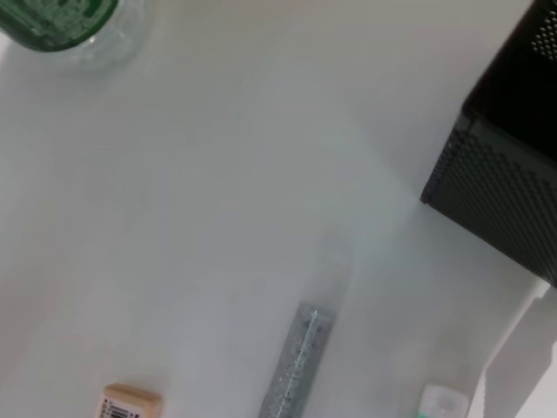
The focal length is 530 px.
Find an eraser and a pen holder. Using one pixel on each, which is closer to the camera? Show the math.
Eraser: pixel (131, 405), depth ≈ 20.3 cm
Pen holder: pixel (505, 166), depth ≈ 11.4 cm
Compare the depths: 11.4 < 20.3
Closer: pen holder
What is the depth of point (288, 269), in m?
0.211
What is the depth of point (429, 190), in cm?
18.1
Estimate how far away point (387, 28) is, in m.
0.219
